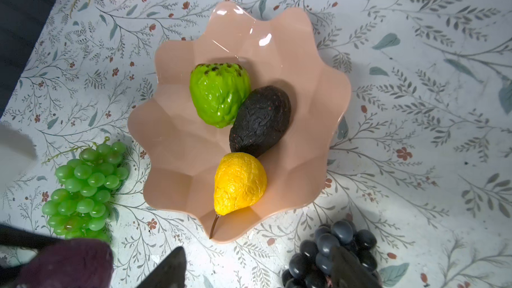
Between the dark wrinkled avocado near column 261, row 121 and the bumpy lime-green fruit near column 220, row 95, the object the gripper's fingertips would have to travel a shorter distance to reach is the dark wrinkled avocado.
Looking at the fruit bowl near column 174, row 149, you'd find the gripper off to the right in this shot.
Looking at the yellow pear-shaped fruit near column 238, row 183, you'd find the gripper off to the right in this shot.
